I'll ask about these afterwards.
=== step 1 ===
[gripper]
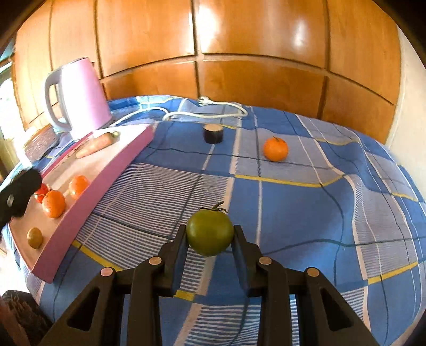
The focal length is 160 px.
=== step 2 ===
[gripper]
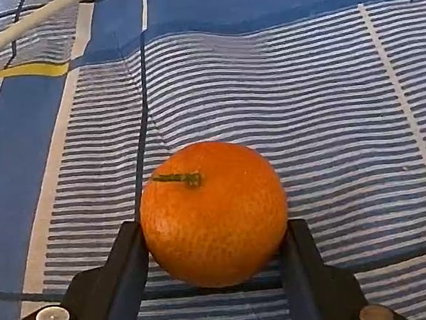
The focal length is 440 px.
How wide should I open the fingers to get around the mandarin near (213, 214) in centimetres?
3.9
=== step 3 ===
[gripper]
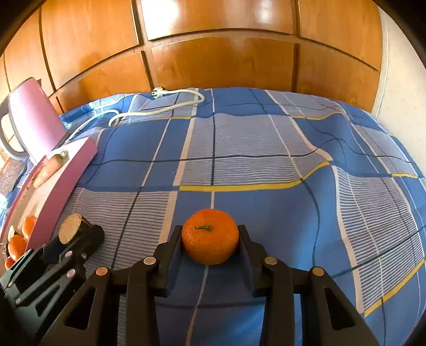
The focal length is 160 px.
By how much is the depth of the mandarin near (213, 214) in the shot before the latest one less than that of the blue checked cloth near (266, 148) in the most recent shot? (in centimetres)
9.3
